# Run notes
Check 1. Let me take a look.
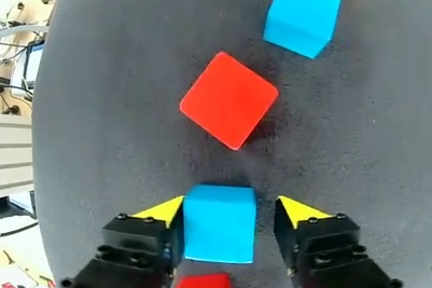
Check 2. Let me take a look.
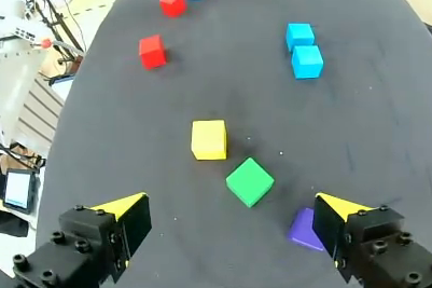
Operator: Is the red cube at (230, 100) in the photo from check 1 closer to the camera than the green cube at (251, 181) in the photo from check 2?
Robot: yes
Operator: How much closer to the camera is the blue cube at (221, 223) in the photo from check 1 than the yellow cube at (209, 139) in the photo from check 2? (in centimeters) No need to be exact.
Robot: 12 cm
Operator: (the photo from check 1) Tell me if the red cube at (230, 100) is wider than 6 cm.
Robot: no
